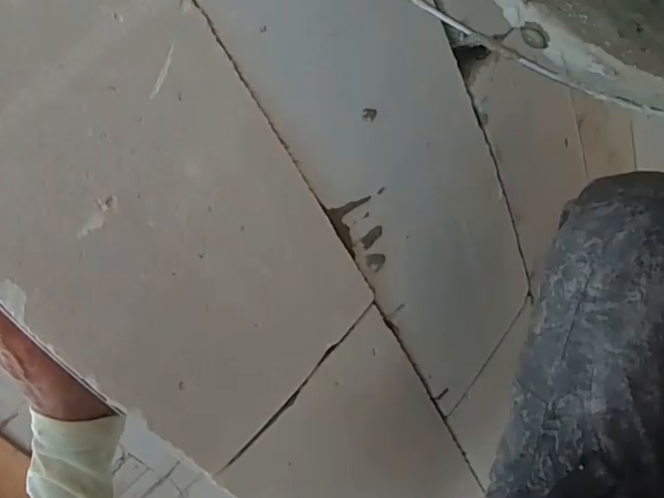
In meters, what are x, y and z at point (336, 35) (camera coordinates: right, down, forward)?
(0.005, -0.150, 0.377)

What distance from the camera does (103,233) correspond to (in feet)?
0.97

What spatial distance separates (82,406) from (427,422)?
0.39 meters

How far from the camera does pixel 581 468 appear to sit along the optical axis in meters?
0.26

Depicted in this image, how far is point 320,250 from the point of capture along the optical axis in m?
0.41

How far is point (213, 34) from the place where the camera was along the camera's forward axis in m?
0.31

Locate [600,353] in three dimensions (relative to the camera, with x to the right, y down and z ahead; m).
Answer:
(0.136, 0.056, 0.258)

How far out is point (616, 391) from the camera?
0.25m

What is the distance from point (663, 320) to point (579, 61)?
0.14m

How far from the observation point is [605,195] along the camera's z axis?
0.28 metres

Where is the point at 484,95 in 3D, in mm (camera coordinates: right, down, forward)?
(150, -146, 515)

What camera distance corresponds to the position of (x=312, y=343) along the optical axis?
0.43 meters

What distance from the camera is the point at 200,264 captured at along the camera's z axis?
0.34 m

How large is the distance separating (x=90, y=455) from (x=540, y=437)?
0.932ft

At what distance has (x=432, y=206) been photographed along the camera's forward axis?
1.628ft

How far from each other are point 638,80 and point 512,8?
2.08 inches
